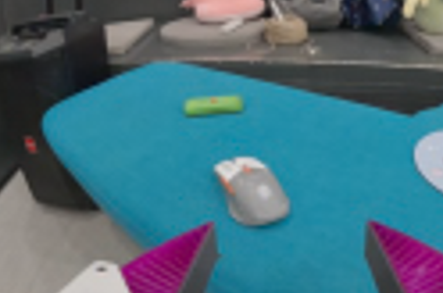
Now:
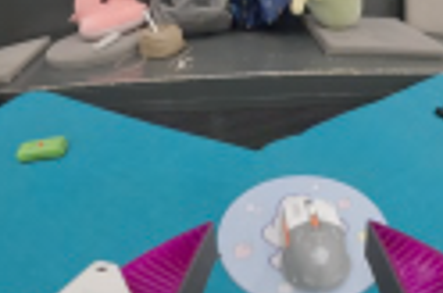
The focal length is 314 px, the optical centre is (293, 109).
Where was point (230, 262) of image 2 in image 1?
[432, 179]
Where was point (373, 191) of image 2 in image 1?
out of view
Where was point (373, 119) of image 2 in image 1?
out of view
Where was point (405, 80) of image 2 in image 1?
out of view
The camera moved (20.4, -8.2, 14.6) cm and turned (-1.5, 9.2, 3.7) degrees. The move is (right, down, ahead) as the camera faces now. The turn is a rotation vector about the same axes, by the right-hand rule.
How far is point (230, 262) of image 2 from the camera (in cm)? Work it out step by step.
Match in image 1: (432, 179)
Lens distortion: too large to triangulate
Estimated depth ≈ 29.6 cm
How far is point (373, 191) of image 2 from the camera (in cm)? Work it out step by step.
Match in image 1: out of view, so can't triangulate
Estimated depth ≈ 40.9 cm
